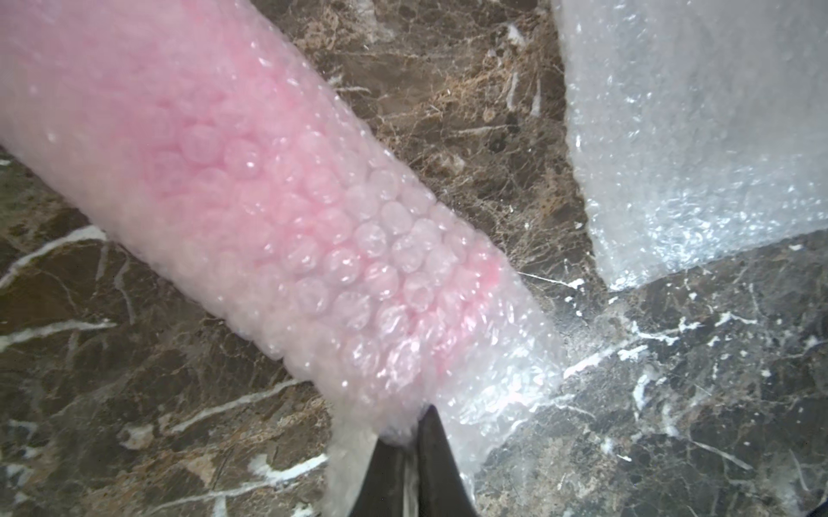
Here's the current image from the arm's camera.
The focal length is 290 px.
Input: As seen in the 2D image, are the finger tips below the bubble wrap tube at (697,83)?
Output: yes
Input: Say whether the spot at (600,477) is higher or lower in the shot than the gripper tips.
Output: lower
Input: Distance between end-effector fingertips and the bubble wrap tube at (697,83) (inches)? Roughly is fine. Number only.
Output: 9
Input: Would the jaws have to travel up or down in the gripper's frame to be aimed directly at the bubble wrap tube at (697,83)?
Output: up
